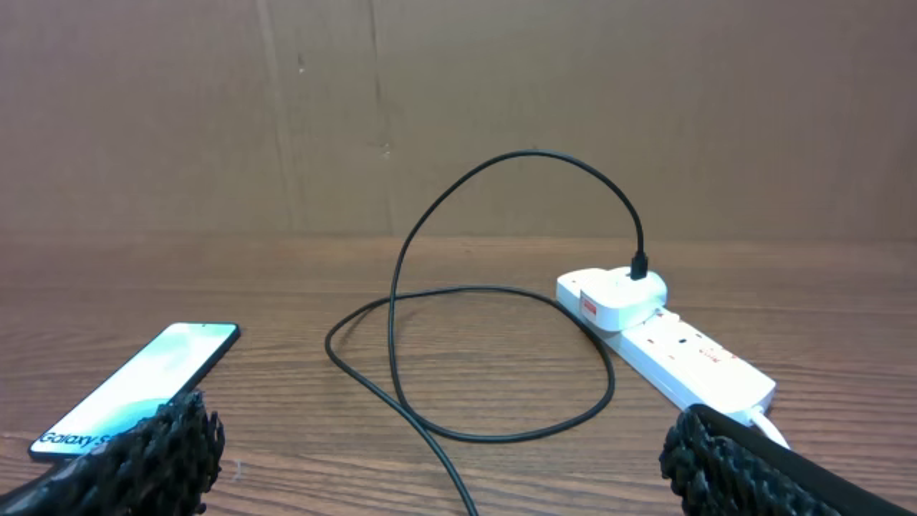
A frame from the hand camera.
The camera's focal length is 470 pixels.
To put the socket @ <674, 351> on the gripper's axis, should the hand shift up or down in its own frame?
Shift down.
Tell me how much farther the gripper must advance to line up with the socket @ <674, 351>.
8.8 inches along the approach axis.
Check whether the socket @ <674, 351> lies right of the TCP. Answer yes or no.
yes
